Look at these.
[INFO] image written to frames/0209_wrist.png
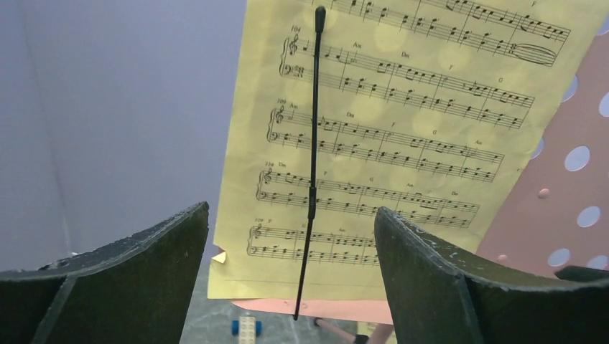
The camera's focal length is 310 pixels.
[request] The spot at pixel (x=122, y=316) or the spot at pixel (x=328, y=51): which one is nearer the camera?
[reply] The spot at pixel (x=122, y=316)
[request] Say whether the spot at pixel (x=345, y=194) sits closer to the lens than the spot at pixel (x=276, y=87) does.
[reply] Nope
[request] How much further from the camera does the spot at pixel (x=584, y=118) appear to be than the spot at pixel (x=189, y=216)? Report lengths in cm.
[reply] About 9.3 cm
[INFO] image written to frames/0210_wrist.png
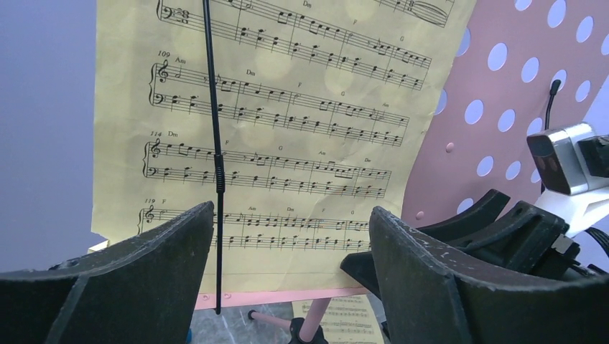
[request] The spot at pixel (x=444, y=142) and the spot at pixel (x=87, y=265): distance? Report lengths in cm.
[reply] About 24.5 cm
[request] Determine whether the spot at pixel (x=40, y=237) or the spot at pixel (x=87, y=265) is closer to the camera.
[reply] The spot at pixel (x=87, y=265)
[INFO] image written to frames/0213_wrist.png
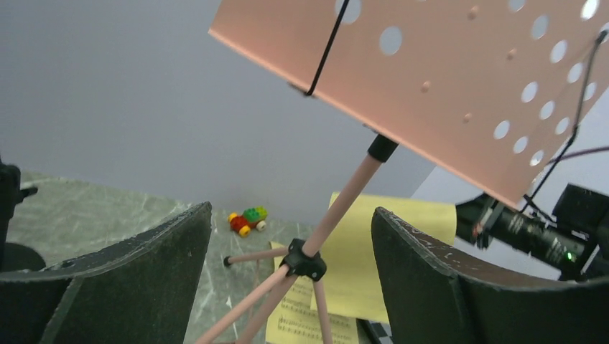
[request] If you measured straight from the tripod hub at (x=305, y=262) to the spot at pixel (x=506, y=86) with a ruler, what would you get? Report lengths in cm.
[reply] About 28.6 cm
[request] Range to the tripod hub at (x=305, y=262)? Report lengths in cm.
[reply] About 38.4 cm
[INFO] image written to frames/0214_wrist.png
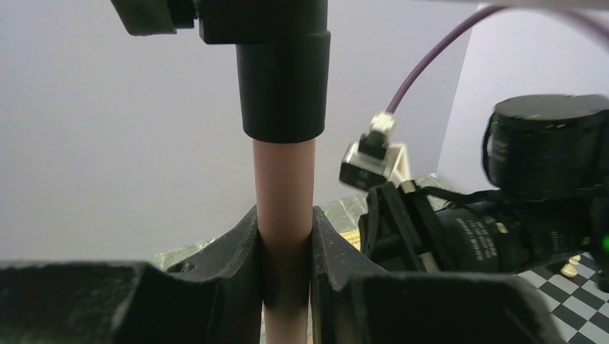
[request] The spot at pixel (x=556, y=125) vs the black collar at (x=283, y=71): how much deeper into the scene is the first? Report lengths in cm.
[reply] About 9.1 cm
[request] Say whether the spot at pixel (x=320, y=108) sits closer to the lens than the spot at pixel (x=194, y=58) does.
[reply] Yep
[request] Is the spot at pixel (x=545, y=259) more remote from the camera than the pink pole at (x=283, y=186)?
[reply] Yep
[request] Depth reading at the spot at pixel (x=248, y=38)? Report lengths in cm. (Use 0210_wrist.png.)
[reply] About 16.3 cm
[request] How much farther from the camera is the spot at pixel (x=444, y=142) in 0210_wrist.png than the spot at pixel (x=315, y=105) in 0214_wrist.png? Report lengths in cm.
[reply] 15.9 cm
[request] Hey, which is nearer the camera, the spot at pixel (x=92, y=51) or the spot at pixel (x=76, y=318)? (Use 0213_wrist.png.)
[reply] The spot at pixel (x=76, y=318)
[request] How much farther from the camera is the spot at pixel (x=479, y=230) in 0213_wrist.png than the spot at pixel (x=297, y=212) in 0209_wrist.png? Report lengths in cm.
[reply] 25.1 cm
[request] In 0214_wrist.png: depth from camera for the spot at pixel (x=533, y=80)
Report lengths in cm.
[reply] About 67.9 cm
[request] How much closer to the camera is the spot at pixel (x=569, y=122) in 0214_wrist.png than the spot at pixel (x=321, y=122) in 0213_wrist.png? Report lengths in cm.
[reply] 61.4 cm
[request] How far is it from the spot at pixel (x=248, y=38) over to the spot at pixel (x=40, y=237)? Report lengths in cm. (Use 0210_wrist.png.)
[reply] About 35.9 cm
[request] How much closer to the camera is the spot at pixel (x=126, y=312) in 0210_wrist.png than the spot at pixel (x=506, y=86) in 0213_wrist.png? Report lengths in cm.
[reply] 21.3 cm
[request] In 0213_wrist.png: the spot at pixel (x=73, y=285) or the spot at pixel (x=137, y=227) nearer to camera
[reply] The spot at pixel (x=73, y=285)
